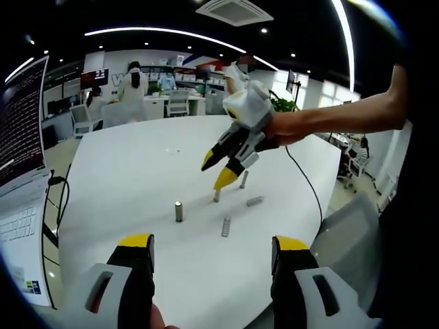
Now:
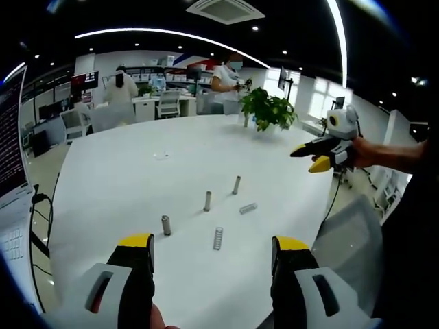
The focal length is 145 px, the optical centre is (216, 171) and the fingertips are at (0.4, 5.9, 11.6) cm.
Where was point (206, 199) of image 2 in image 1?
[216, 191]
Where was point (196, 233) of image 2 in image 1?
[206, 221]
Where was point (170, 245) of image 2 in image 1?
[181, 231]
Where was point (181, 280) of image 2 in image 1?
[190, 265]
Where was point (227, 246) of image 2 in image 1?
[235, 236]
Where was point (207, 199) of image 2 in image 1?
[217, 191]
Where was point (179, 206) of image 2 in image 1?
[190, 196]
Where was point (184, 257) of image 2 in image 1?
[194, 243]
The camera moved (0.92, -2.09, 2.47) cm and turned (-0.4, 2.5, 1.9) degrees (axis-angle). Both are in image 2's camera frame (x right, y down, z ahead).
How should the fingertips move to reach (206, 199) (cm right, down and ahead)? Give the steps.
Match in image 1: (216, 191)
Lens distortion: small
Without the rotation = (216, 191) rotated by (0.4, -2.5, -1.9) degrees = (210, 190)
Shift in y = 190 - 199 = -9 px, too small to triangulate
Depth ~ 32.9 cm
Right of the camera ~ -2.1 cm
Down from the camera ~ 6.4 cm
Offset = (right, down, depth) - fingertips = (-2.1, 6.4, 32.9) - (0.4, 5.9, 11.6) = (-2.5, 0.5, 21.3) cm
Is that point where the fingertips would close? no
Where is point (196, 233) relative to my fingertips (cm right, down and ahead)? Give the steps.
Match in image 1: (206, 221)
Lens distortion: too large to triangulate
Depth ~ 29.1 cm
Right of the camera ~ -4.2 cm
Down from the camera ~ 13.4 cm
Offset = (right, down, depth) - fingertips = (-4.2, 13.4, 29.1) - (0.4, 5.9, 11.6) = (-4.6, 7.5, 17.5) cm
Is that point where the fingertips would close? no
